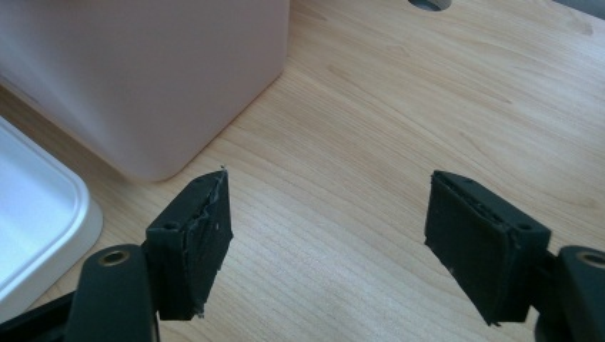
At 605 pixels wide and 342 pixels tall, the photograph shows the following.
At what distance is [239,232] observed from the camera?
7.17 inches

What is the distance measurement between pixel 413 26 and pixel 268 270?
25.9cm

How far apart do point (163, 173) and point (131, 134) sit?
4.1 cm

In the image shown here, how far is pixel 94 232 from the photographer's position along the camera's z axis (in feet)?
0.552

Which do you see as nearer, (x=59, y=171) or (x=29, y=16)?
(x=29, y=16)

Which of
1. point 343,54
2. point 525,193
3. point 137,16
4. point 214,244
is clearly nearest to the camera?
point 214,244

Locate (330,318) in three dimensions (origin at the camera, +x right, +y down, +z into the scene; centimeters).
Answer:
(1.5, 7.8, 16.2)

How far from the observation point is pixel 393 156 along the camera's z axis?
0.712ft

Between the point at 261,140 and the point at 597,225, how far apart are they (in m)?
0.227

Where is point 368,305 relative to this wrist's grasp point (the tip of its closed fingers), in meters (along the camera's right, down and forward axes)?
(0.027, 0.066, 0.055)

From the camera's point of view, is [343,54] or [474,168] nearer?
[474,168]

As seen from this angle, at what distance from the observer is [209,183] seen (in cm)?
8.9

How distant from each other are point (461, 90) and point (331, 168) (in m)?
0.137

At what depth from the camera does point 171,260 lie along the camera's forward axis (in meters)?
0.065

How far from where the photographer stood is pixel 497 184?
21.1cm

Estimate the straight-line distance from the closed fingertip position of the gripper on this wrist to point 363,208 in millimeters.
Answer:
90

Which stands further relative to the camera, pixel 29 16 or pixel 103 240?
pixel 103 240

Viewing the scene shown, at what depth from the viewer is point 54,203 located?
181mm

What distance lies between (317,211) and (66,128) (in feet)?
0.534

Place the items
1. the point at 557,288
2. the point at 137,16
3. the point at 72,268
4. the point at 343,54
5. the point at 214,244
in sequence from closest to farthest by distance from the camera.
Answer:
the point at 557,288, the point at 214,244, the point at 137,16, the point at 72,268, the point at 343,54

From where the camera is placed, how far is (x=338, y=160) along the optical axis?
0.212 m

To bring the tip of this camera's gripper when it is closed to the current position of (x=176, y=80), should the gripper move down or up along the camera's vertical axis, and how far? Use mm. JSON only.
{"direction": "up", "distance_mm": 50}

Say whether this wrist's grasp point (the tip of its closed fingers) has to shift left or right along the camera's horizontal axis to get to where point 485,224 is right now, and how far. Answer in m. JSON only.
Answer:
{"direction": "right", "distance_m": 0.034}

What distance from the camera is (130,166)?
171mm

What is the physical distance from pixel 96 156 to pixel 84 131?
0.055 m

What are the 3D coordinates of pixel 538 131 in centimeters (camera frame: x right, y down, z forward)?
(18.3, -3.0, 23.8)

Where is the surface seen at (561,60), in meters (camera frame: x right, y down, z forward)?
(0.238, -0.101, 0.283)
